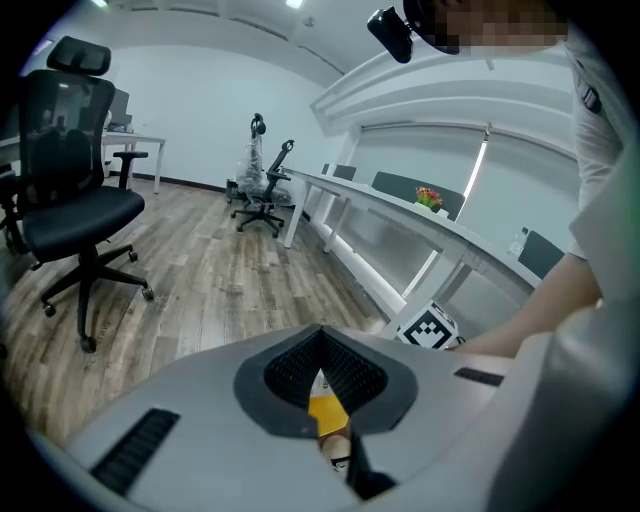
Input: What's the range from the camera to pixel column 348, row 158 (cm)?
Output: It's 214.5 cm away.
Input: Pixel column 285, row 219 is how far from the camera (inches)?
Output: Roughly 91.0 in.
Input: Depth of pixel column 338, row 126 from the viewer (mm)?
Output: 2186 mm, roughly.
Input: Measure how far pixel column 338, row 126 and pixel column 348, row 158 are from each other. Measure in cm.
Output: Close to 73.1 cm.
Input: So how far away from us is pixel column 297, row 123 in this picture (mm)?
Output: Approximately 2212 mm.
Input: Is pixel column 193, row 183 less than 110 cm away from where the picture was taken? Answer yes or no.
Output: no
